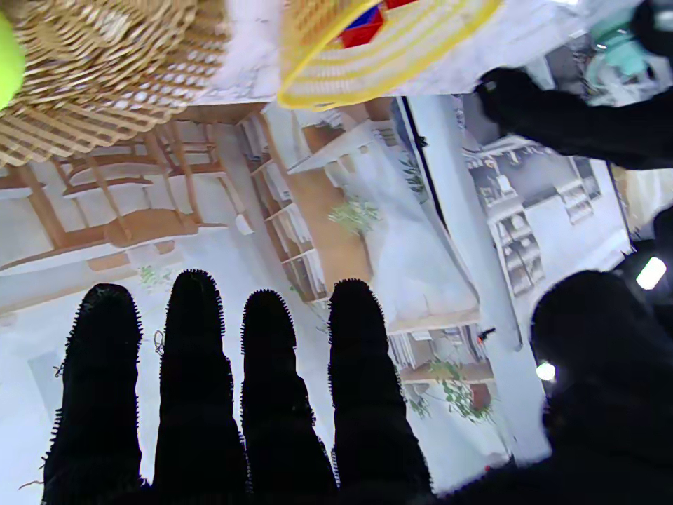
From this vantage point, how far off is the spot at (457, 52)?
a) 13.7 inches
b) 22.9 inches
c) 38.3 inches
b) 22.9 inches
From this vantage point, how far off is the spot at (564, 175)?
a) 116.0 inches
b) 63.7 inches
a) 116.0 inches
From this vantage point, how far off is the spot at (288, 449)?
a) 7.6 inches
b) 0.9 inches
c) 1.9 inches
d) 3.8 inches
d) 3.8 inches
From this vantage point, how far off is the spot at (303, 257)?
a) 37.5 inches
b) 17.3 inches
a) 37.5 inches
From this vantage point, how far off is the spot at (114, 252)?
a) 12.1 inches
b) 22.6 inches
b) 22.6 inches
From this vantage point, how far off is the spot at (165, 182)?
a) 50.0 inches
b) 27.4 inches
b) 27.4 inches
